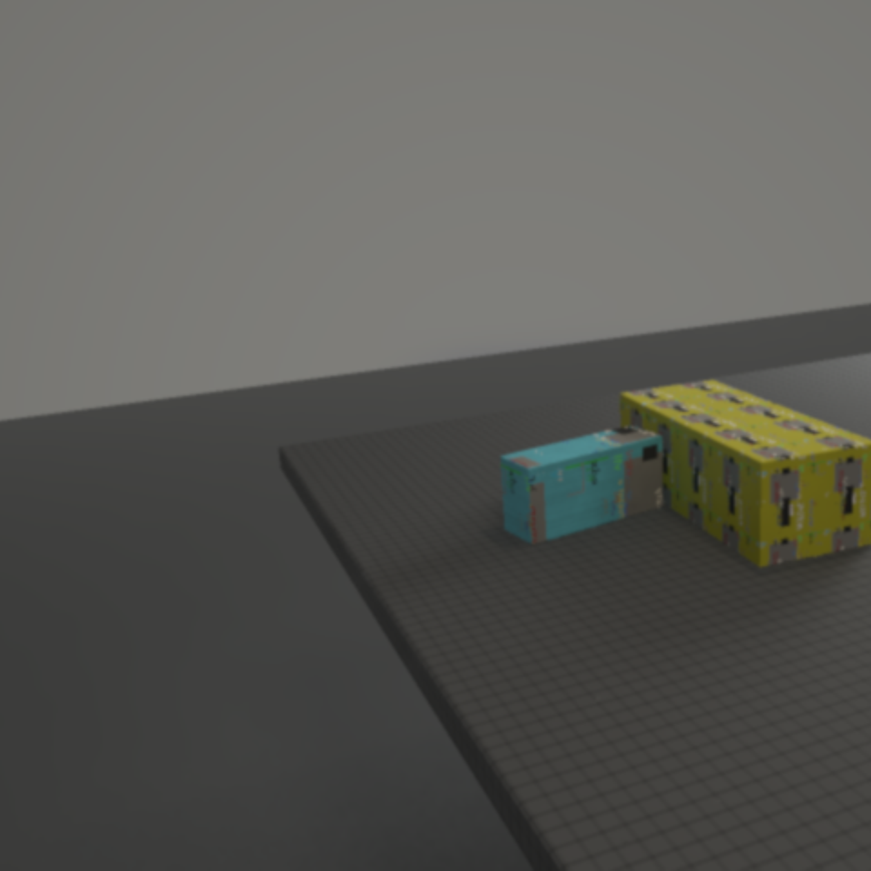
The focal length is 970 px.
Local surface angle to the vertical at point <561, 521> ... 0°
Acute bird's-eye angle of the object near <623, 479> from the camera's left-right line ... 27°
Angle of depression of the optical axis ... 16°
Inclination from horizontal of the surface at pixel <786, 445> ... 0°
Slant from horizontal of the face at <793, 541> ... 90°
